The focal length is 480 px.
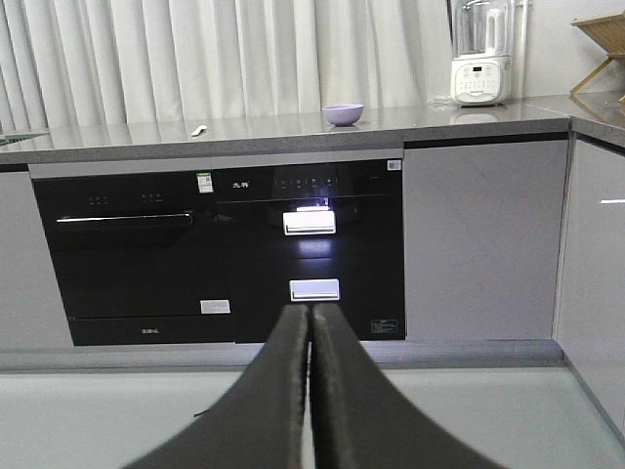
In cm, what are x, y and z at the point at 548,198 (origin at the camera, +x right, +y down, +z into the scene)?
(68.0, -6.0, 139.5)

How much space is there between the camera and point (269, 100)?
2.01m

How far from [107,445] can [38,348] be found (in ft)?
1.85

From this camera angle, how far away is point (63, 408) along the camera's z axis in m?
1.59

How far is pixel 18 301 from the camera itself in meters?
1.70

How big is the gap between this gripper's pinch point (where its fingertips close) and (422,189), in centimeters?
133.4

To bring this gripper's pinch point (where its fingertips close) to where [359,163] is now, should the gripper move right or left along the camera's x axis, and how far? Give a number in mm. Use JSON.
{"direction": "right", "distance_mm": 144}

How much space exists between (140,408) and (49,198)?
731 mm

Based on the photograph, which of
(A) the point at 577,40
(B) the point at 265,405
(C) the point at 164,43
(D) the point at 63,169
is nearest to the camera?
(B) the point at 265,405

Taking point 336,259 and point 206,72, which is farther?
point 206,72

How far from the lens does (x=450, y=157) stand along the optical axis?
4.494 ft

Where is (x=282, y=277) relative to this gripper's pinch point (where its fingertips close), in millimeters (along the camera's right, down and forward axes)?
(-90, 159, 1450)

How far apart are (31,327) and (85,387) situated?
0.29 metres

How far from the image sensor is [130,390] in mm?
1658

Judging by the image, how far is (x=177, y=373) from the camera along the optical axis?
5.695ft

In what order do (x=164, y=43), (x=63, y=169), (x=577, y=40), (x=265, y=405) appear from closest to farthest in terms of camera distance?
(x=265, y=405)
(x=63, y=169)
(x=577, y=40)
(x=164, y=43)

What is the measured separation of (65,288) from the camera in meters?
1.67

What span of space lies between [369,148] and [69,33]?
56.05 inches

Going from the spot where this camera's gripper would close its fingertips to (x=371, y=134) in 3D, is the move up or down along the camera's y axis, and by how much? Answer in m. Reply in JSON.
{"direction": "up", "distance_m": 0.272}

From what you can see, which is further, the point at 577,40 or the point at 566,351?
the point at 577,40

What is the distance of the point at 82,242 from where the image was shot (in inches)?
63.09

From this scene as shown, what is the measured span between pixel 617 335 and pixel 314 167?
88.3 centimetres

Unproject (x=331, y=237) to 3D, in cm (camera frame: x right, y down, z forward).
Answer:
(6.5, 5.7, 149.7)

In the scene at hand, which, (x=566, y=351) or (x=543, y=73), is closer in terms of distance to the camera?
(x=566, y=351)

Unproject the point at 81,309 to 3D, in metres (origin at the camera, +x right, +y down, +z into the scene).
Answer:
(-0.790, 0.310, 1.690)

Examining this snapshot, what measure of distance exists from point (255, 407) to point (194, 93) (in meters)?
2.11

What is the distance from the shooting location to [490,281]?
4.928 feet
